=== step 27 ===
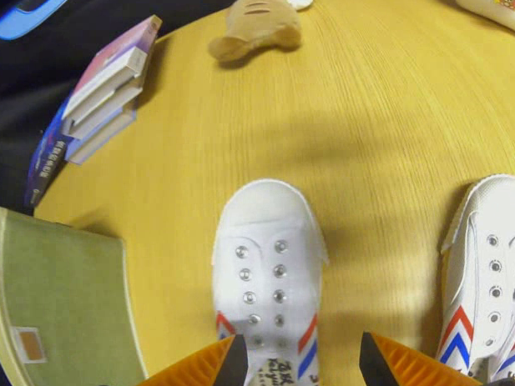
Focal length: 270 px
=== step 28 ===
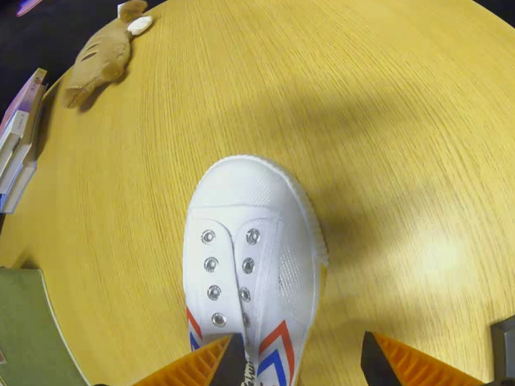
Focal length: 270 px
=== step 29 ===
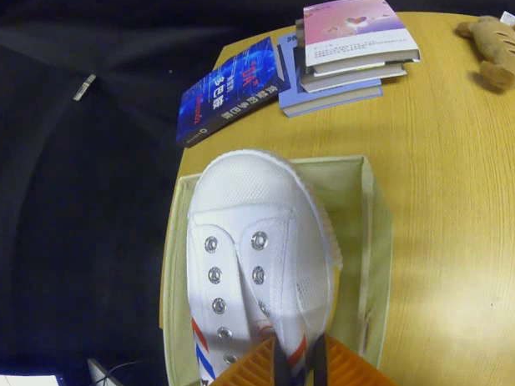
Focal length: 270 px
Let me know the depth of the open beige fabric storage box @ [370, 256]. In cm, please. 16.7 cm.
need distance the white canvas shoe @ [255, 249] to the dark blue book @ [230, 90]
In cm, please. 46.0 cm.
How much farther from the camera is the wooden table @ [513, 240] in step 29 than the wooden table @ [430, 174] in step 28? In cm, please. 7.3 cm.
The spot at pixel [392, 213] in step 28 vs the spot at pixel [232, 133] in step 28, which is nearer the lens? The spot at pixel [392, 213] in step 28.
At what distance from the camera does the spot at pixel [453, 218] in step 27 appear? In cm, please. 17.5 cm.
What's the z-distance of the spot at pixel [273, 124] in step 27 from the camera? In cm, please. 28.5 cm.
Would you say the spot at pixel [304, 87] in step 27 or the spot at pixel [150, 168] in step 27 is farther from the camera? The spot at pixel [150, 168] in step 27.
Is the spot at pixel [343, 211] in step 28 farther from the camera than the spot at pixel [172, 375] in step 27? Yep.
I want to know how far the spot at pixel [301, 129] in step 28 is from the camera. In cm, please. 19.5 cm.
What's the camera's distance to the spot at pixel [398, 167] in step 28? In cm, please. 15.8 cm.
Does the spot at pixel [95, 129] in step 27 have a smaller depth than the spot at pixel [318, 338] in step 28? Nope.
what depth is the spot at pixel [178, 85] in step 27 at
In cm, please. 39.7 cm.
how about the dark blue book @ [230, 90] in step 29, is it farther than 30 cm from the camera Yep.
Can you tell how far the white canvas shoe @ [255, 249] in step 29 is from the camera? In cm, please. 12.4 cm.
